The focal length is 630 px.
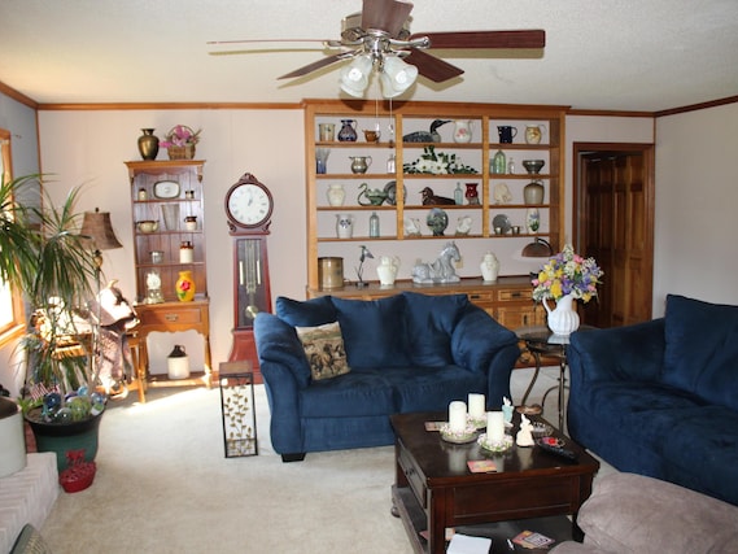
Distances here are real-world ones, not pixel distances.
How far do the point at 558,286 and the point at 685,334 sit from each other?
0.78 meters

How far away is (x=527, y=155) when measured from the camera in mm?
6351

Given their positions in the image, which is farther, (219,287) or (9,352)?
(219,287)

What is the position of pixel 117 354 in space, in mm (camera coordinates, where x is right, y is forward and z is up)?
(-1935, 4830, -598)

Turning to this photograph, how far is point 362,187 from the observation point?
5.88 metres

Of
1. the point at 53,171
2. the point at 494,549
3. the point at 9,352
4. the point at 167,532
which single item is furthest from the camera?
the point at 53,171

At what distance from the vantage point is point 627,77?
471 cm

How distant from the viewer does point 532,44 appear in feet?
7.63

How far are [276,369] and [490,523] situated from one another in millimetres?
1545

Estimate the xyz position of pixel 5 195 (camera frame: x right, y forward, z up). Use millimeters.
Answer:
(-2045, 3540, 460)

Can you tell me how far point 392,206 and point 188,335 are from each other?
7.29 ft

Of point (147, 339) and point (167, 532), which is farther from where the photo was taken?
point (147, 339)

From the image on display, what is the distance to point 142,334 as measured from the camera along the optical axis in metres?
5.17

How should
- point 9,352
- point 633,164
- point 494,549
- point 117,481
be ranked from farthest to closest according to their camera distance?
1. point 633,164
2. point 9,352
3. point 117,481
4. point 494,549

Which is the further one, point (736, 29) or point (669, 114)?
point (669, 114)

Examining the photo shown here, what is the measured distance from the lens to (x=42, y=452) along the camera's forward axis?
138 inches

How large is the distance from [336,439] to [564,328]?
5.38 feet

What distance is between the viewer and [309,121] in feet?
18.2

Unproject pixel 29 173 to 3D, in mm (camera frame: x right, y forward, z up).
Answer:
(-2804, 5187, 857)

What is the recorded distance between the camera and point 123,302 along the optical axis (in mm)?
4846

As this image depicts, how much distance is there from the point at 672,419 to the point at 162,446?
301 centimetres

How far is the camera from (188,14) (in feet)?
10.2

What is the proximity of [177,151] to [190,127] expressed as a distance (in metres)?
0.37
